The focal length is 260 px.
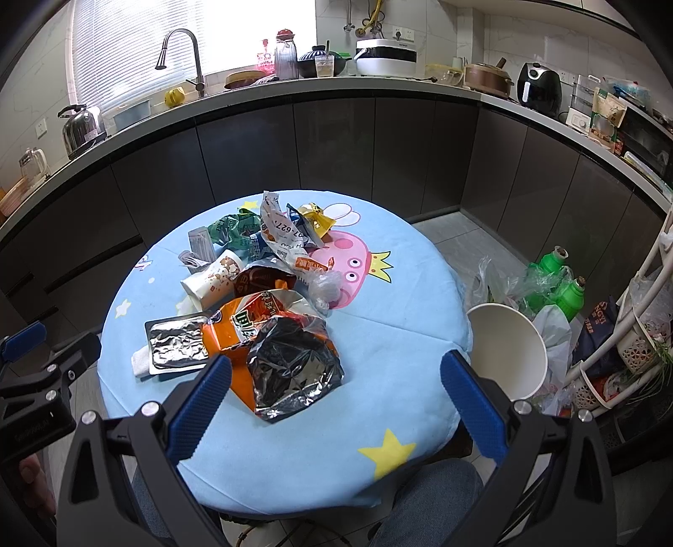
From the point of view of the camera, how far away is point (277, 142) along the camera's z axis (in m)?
0.806

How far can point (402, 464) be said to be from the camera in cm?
19.1

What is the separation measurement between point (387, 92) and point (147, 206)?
1015 mm

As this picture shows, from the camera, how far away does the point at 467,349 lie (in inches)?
10.78

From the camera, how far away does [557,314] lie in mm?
638

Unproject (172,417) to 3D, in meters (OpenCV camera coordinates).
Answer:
(-0.053, 0.044, 0.061)

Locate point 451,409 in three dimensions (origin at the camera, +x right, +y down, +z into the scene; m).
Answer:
(0.118, 0.135, 0.226)

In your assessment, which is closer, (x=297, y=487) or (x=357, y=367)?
(x=297, y=487)

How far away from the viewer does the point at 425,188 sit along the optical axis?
49.75 inches

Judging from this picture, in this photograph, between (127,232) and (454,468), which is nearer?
(454,468)

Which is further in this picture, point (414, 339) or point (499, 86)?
point (499, 86)

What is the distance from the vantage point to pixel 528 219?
3.416ft

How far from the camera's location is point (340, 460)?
0.191 m

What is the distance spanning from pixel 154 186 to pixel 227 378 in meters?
0.906

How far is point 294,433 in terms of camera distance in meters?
0.211

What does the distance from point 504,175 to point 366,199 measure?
779mm

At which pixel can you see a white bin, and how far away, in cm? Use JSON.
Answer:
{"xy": [509, 353], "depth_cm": 43.9}

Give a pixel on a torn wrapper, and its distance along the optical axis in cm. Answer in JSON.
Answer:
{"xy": [279, 229], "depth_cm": 32.6}

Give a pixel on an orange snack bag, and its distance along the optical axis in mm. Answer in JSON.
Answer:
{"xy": [269, 332], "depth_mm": 204}

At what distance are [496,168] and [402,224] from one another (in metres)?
1.125
